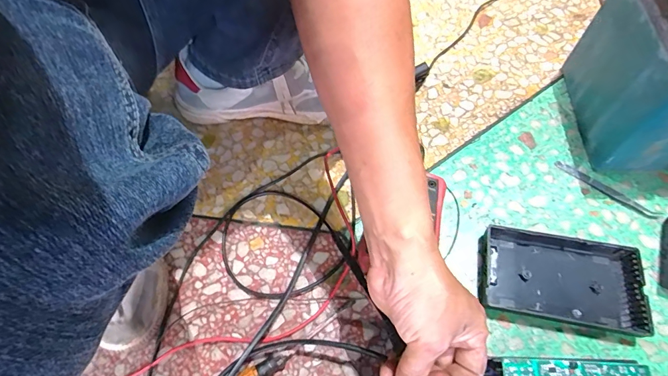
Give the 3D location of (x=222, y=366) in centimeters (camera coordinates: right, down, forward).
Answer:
(-11.2, 17.8, 37.6)

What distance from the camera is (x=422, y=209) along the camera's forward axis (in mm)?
274

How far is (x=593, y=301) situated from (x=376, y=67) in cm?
34.3

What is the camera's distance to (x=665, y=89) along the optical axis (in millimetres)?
375

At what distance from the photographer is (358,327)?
0.392 metres

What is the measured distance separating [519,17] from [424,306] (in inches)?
21.31

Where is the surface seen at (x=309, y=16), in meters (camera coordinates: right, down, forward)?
(-0.017, -0.120, 0.269)

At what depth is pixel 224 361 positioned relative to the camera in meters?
0.377

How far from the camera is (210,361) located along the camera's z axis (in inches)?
14.88

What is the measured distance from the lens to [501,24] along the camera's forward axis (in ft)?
1.988

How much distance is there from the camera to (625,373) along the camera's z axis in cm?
33.4

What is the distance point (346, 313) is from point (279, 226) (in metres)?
0.125

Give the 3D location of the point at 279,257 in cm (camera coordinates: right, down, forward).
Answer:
(-6.1, 7.9, 42.9)

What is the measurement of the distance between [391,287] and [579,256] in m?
0.264

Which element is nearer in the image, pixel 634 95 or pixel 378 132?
pixel 378 132

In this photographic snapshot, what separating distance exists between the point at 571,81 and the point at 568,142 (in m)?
0.095

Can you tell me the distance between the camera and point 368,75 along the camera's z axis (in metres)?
0.262

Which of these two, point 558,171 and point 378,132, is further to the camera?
point 558,171

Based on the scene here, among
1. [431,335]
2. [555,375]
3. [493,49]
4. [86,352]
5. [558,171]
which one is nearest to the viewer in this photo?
[86,352]

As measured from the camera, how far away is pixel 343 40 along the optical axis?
0.848 ft

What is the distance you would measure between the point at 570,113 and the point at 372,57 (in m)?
0.384

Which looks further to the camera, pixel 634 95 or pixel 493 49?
pixel 493 49

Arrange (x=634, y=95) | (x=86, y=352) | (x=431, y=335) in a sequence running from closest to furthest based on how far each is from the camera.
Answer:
(x=86, y=352) < (x=431, y=335) < (x=634, y=95)
